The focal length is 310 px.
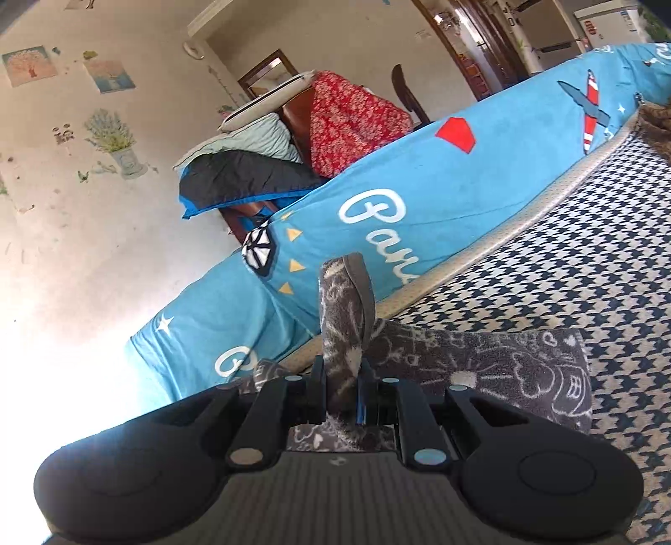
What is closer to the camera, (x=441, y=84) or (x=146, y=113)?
(x=146, y=113)

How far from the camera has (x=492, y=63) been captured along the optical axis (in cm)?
285.2

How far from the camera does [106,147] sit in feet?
3.381

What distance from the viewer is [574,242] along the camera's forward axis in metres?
0.284

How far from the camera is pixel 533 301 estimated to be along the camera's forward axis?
0.269m

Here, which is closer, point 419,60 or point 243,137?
point 243,137

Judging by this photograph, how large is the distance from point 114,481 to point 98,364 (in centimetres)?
106.3

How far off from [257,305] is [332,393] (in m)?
0.334

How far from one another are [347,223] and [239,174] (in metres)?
0.916

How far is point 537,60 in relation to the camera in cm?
152.6

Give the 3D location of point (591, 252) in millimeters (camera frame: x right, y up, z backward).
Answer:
(279, 42, -258)

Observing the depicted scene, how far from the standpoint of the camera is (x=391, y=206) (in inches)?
15.71

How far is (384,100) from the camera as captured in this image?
1038 mm

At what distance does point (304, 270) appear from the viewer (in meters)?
0.415

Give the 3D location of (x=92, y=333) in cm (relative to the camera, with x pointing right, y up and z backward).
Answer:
(-81.4, -13.9, -79.8)

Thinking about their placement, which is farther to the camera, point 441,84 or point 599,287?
point 441,84

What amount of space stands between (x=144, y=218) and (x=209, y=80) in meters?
1.678

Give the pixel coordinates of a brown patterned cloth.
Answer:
(659, 126)
